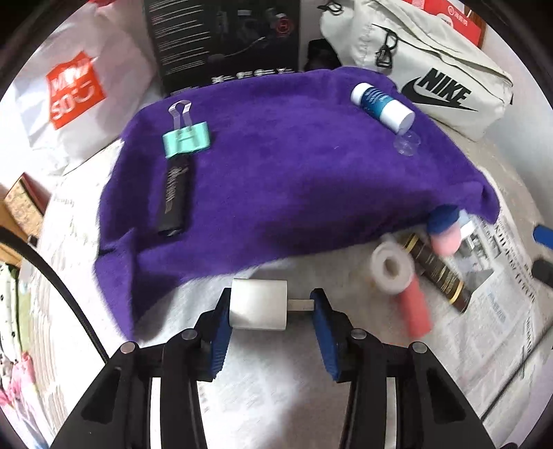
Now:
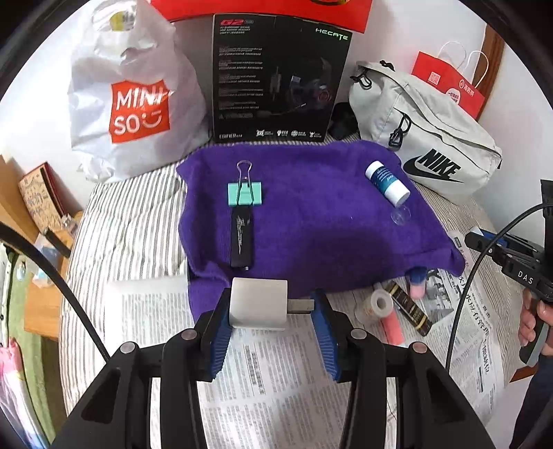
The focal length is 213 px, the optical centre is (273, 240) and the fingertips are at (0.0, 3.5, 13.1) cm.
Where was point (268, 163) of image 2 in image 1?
[221, 104]
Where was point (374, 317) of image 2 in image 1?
[380, 292]
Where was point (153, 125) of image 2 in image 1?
[86, 98]
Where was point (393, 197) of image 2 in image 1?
[393, 122]
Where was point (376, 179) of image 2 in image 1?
[366, 103]
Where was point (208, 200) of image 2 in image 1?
[145, 159]
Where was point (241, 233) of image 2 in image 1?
[173, 187]
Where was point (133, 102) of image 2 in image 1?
[64, 83]
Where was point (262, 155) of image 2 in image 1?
[212, 96]
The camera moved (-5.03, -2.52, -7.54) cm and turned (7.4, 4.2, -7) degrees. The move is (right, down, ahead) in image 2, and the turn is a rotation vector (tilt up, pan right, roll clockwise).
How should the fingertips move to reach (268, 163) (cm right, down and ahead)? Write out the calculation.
Match in image 1: (221, 104)
Lens distortion: too large to triangulate
Depth: about 29.6 cm
Right of the camera: about -0.6 cm
Down from the camera: about -11.1 cm
From the fingertips = (right, down, depth) - fingertips = (-0.6, -11.1, 29.6) - (0.0, 3.5, 13.1) = (-0.6, -14.6, 16.5) cm
Between the fingers? no
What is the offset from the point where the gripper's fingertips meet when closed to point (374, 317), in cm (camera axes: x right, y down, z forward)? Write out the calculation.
Match in image 1: (380, 292)
Lens distortion: too large to triangulate
Depth: about 17.7 cm
Right of the camera: about 9.7 cm
Down from the camera: about 7.4 cm
From the fingertips = (right, down, depth) - fingertips = (9.7, 7.4, 17.7) - (0.0, 3.5, 13.1) = (9.7, 3.9, 4.6) cm
Between the fingers? no
